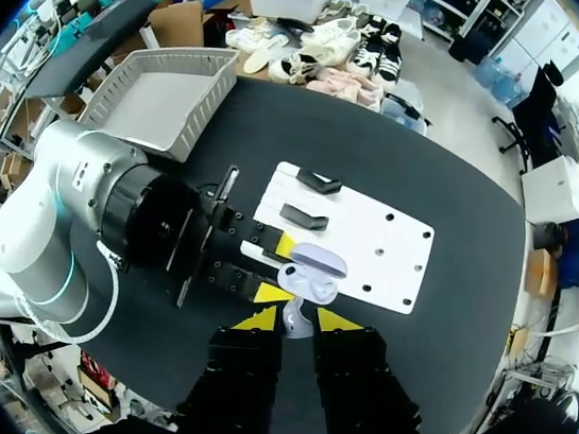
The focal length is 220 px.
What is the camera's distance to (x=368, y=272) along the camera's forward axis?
1.065 ft

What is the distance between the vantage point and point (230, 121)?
38.5cm

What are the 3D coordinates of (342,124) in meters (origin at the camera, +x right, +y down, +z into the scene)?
(0.099, -0.175, 0.389)

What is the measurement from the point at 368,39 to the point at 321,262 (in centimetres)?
98.6

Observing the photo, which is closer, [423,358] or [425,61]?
[423,358]

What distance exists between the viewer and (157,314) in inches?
12.07

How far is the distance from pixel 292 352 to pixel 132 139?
0.43m

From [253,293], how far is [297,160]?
25.5 centimetres

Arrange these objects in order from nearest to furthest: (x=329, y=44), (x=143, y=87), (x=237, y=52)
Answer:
(x=237, y=52)
(x=143, y=87)
(x=329, y=44)

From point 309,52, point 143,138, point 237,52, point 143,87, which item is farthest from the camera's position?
point 309,52

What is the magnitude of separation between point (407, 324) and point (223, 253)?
1.081 feet

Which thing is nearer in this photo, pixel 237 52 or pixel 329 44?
pixel 237 52

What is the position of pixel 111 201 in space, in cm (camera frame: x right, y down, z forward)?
(-10.8, -1.1, 10.4)

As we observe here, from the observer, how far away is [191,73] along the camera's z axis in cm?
41.3

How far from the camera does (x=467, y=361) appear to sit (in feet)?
0.96

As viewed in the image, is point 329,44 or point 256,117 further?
point 329,44

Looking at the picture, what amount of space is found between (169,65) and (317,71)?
1.618 ft

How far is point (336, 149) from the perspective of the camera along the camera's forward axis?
0.38m

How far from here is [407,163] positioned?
14.84 inches

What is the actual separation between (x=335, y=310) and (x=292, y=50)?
860 mm

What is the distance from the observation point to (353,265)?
32.6cm

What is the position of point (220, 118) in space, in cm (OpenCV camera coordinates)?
(-13.3, -19.0, 38.7)

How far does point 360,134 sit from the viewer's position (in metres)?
0.39
